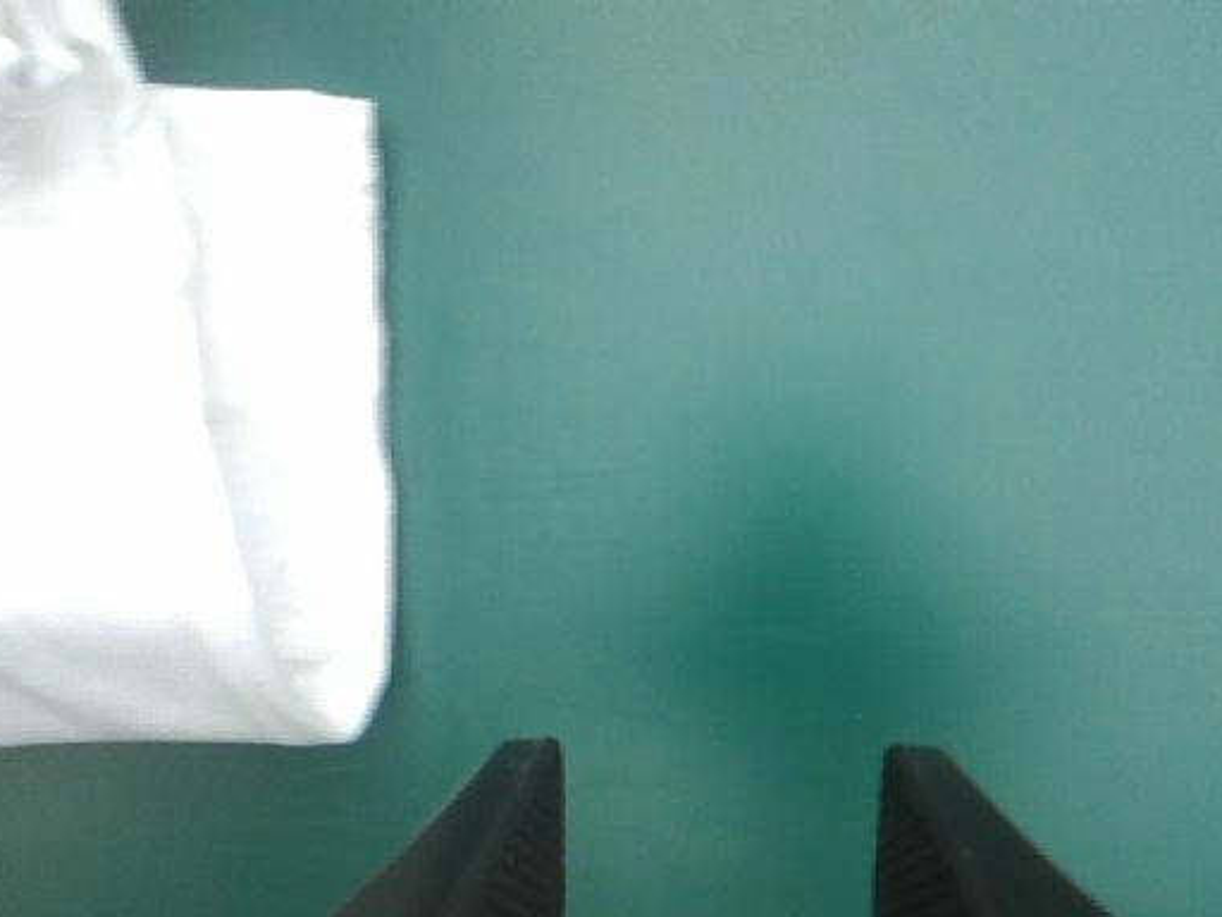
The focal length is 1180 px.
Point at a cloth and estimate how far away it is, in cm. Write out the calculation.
Pixel: (239, 416)
Edge pixels: (169, 89), (169, 739)
Apparent span = 739 - 89 = 650 px
True span: about 12.5 cm
Distance from the camera = focal length * true span / apparent span = 1180 * 12.5 / 650 = 22.7 cm
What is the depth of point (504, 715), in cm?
23.0
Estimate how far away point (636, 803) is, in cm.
22.8
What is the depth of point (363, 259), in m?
0.23
